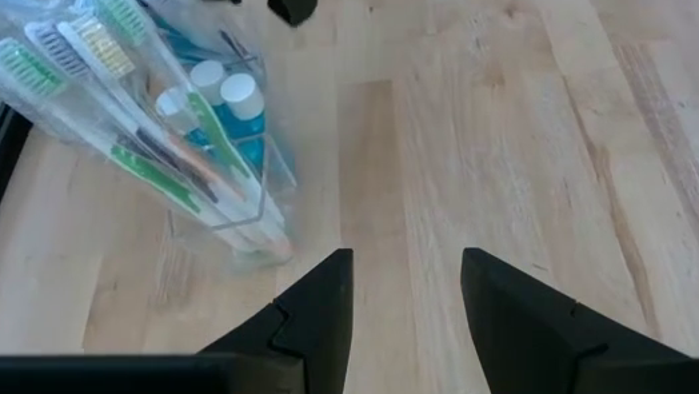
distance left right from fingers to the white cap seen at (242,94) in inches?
3.4 inches left
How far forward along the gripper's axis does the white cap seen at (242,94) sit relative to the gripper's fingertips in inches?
6.7 inches
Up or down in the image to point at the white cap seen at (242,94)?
up
